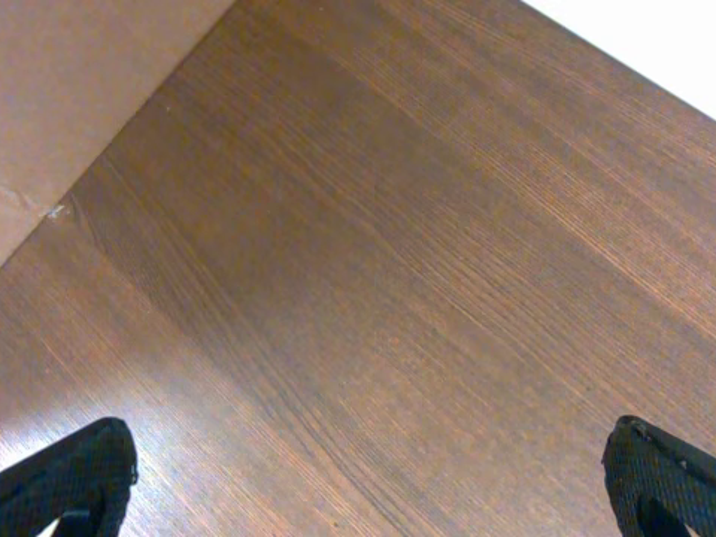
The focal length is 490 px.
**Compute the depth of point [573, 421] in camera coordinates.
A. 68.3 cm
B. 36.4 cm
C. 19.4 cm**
B. 36.4 cm

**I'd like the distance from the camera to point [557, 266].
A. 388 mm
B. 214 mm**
A. 388 mm

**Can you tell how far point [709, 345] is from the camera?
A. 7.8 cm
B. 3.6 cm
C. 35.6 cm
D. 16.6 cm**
C. 35.6 cm

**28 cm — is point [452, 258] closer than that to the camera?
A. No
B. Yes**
A. No

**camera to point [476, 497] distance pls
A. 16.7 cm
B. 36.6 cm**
B. 36.6 cm

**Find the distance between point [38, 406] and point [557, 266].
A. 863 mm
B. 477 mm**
B. 477 mm

